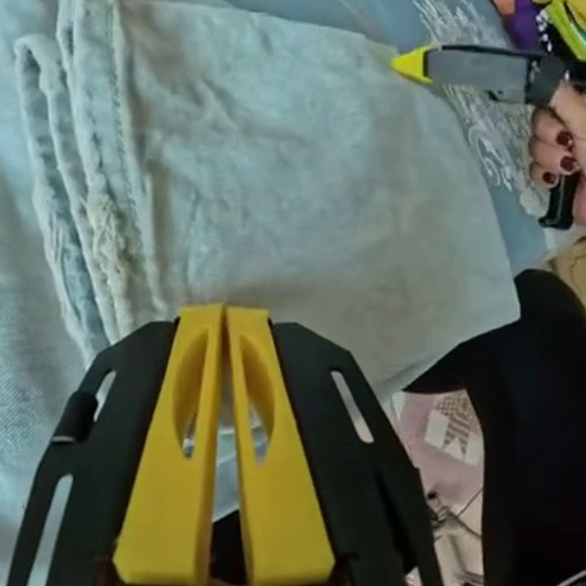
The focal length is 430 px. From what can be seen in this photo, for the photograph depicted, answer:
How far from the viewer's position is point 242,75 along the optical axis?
9.03 inches

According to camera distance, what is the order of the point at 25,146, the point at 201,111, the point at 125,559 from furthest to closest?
1. the point at 201,111
2. the point at 25,146
3. the point at 125,559

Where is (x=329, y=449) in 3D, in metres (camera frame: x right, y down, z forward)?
(0.008, 0.030, 0.081)

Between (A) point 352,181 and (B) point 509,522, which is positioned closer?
(A) point 352,181

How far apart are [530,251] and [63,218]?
0.468 meters

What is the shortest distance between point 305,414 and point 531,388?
42.8 cm

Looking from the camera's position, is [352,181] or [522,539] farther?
[522,539]

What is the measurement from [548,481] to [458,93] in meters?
0.415

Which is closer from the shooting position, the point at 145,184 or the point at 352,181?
the point at 145,184

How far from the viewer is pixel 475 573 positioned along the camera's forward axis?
1.116m

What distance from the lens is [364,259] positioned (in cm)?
25.7

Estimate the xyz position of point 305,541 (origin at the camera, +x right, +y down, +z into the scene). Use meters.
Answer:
(0.003, 0.041, 0.064)

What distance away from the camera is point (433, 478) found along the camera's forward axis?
1124mm

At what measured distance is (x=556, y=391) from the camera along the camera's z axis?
15.92 inches

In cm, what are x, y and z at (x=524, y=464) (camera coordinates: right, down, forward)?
(25.1, 17.4, 40.1)

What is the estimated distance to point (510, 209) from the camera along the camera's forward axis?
0.438 m

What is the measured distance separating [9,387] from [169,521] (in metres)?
0.112

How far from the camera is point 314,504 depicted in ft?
0.230

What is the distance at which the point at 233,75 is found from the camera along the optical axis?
8.87 inches

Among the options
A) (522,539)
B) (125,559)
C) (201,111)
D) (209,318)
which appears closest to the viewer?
(125,559)

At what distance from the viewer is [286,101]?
244 mm

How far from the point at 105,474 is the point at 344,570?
0.046 meters

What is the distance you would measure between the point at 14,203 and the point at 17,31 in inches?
3.58
